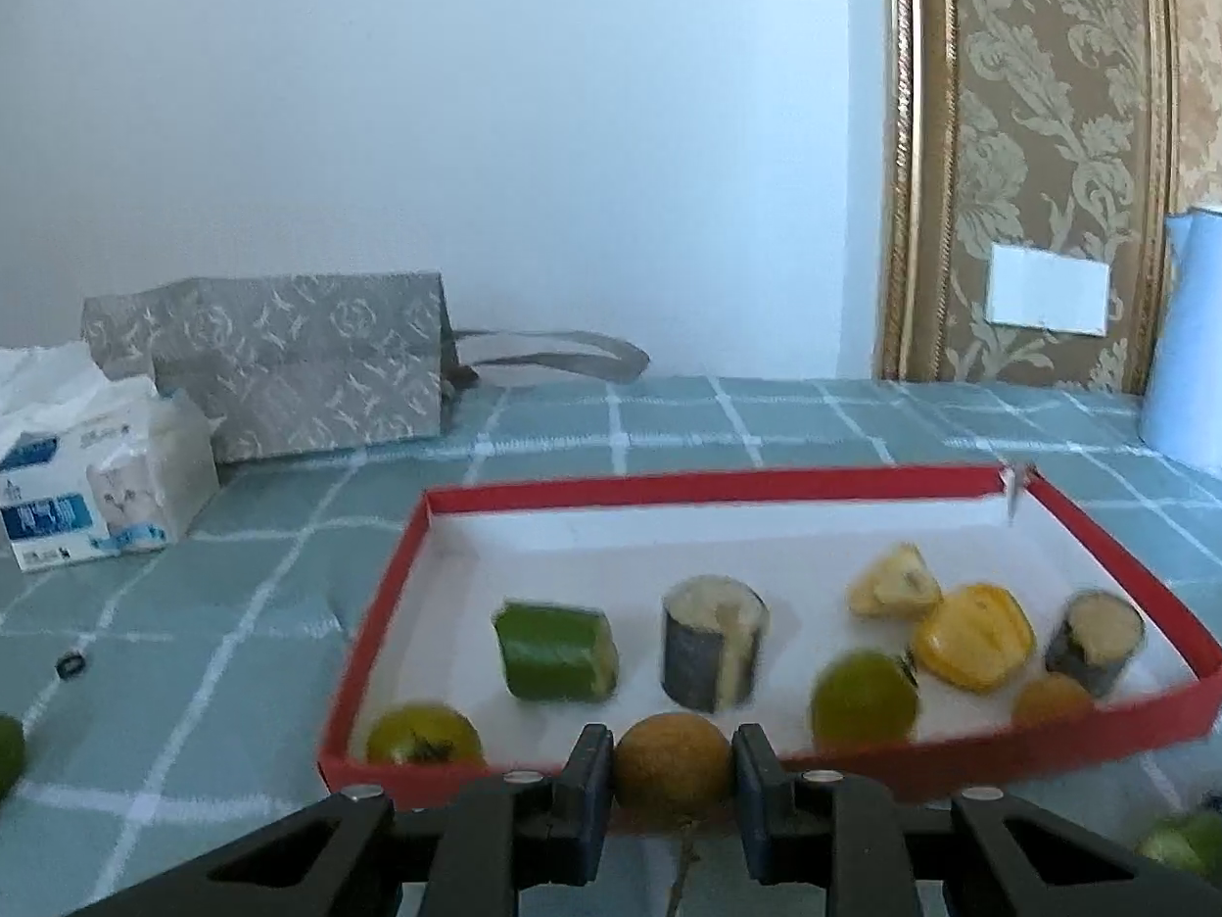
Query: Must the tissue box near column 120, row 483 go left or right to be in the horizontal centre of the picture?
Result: right
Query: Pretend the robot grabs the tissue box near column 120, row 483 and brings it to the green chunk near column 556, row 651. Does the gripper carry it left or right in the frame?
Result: right
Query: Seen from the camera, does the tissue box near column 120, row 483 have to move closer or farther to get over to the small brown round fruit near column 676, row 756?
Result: closer
